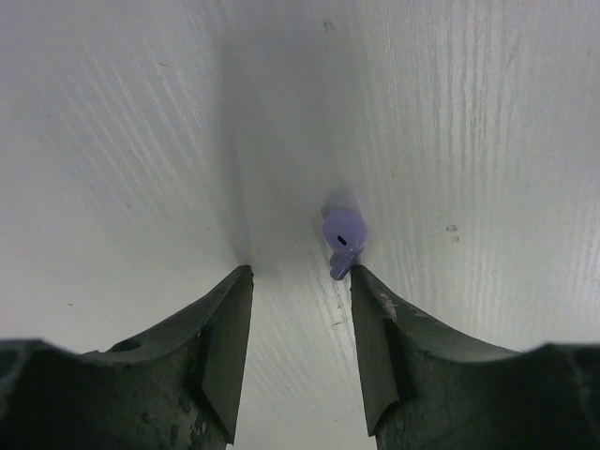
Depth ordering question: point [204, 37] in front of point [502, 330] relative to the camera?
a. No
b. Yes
b
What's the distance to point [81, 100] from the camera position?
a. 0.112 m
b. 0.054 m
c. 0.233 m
a
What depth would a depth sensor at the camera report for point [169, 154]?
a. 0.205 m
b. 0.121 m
b
